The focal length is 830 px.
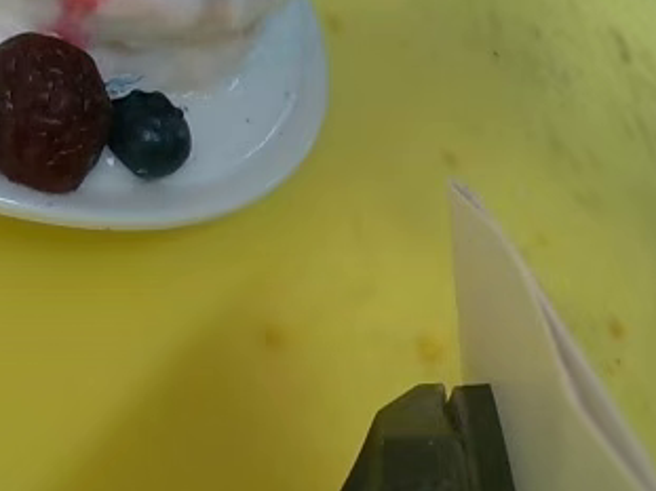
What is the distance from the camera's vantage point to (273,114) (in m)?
0.142

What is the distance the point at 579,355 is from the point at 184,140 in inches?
2.73

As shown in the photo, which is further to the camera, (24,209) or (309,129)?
(309,129)

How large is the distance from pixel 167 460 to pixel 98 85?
4.8cm

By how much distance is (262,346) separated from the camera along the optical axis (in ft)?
0.420

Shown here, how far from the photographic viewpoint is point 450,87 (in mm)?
213

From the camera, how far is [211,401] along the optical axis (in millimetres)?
118

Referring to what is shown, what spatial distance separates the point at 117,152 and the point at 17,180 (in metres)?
0.014

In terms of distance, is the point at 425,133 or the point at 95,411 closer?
the point at 95,411

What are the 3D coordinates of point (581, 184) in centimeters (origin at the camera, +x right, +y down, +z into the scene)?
(7.1, -1.7, 23.1)

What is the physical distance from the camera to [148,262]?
0.127m

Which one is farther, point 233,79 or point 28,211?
point 233,79

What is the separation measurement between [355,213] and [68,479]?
3.00 inches

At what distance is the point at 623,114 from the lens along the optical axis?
0.915 ft

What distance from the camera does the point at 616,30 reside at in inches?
12.74

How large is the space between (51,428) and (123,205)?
30 millimetres

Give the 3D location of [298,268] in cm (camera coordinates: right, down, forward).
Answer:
(-0.5, 0.4, 14.2)

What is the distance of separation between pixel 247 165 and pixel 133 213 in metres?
0.024

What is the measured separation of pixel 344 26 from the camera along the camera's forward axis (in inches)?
7.70

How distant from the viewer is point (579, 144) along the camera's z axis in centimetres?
24.4

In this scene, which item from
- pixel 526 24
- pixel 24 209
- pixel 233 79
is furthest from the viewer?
pixel 526 24

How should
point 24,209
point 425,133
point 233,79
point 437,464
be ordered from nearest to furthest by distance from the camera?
point 437,464
point 24,209
point 233,79
point 425,133

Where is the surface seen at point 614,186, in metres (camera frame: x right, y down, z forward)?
(0.085, -0.018, 0.245)
